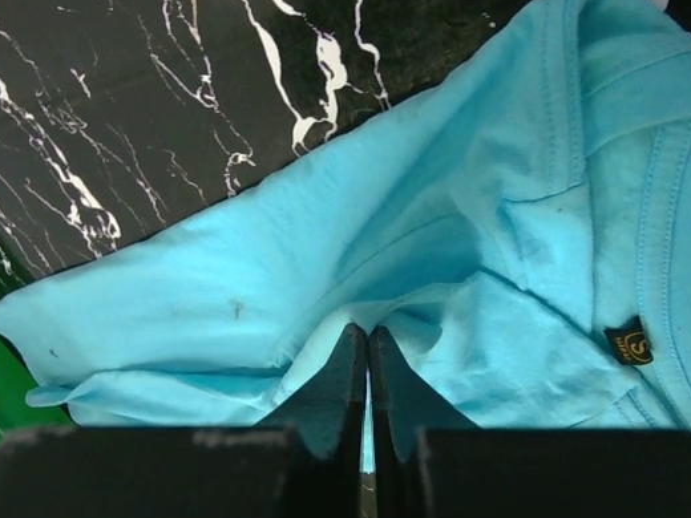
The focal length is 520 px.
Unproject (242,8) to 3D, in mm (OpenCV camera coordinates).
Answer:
(-41, -100, 210)

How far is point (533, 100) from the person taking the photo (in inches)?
6.12

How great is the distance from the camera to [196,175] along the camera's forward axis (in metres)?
0.280

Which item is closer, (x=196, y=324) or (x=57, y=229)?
(x=196, y=324)

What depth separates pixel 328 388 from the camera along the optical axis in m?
0.097

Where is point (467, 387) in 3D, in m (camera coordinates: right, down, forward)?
(0.056, 0.059, 0.238)

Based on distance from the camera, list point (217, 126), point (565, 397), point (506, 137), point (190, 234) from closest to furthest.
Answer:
point (506, 137), point (565, 397), point (217, 126), point (190, 234)

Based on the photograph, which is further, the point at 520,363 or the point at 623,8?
the point at 520,363

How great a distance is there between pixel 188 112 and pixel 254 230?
65mm

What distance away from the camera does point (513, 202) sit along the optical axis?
0.177m

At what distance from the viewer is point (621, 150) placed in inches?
6.22

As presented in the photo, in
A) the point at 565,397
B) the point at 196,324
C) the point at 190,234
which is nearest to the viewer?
the point at 565,397

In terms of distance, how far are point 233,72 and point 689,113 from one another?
175 millimetres

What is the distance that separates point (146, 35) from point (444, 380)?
0.210 metres

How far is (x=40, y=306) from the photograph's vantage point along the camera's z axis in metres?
0.470

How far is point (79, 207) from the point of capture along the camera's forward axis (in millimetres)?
359

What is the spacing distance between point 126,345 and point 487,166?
0.349m

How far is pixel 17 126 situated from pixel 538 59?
33.0 centimetres

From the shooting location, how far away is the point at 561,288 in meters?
0.190

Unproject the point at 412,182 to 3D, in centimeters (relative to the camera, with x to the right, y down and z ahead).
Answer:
(2.6, -2.9, 20.1)

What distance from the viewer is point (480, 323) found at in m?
0.214

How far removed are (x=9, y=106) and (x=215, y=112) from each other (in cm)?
17.5

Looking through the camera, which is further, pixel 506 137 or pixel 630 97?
pixel 506 137
